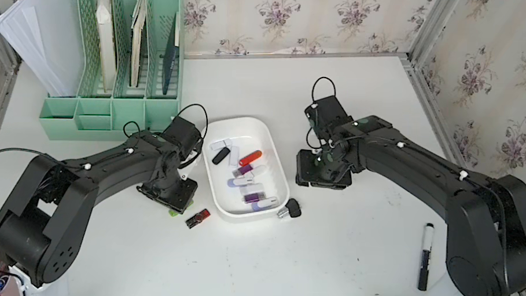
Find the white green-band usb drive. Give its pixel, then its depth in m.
(181, 254), 0.871 m
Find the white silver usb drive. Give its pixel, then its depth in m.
(118, 222), 0.913 m
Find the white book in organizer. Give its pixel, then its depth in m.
(104, 14), 0.940 m
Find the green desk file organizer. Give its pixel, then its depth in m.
(129, 30), 1.004 m
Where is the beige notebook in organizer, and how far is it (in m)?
(142, 3), 1.067 m
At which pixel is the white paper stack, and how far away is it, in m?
(44, 28), 0.967 m
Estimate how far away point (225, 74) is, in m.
1.243
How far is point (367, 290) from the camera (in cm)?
81.8
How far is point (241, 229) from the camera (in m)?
0.911
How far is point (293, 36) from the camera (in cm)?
123.3
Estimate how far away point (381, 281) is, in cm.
83.5
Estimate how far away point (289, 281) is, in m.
0.849
